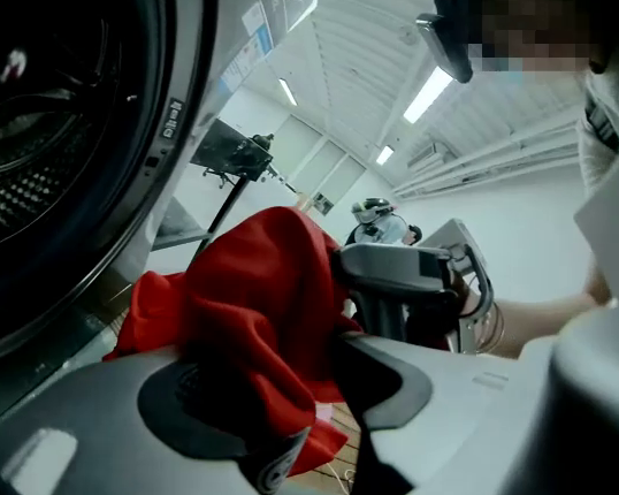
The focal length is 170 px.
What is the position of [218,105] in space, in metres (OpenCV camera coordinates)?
(-0.135, -0.221, 0.200)

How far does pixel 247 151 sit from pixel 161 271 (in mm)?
834

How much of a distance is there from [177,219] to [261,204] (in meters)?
2.479

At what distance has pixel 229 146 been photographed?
48.1 cm

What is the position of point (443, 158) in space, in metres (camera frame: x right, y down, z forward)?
(2.203, -1.442, 2.301)

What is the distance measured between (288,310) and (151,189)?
293 mm

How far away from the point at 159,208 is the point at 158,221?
0.037 m

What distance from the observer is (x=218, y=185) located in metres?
2.528

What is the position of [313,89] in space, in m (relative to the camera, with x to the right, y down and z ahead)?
(0.171, -3.702, 3.242)

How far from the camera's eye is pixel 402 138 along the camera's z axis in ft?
9.829

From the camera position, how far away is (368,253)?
0.092 m

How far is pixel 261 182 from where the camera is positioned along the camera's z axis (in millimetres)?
2986

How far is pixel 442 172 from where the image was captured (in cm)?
247.7

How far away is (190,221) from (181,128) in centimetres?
74.6

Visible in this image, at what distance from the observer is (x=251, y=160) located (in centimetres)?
63.6

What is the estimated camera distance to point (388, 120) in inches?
99.82

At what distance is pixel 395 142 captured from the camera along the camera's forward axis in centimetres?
327.5
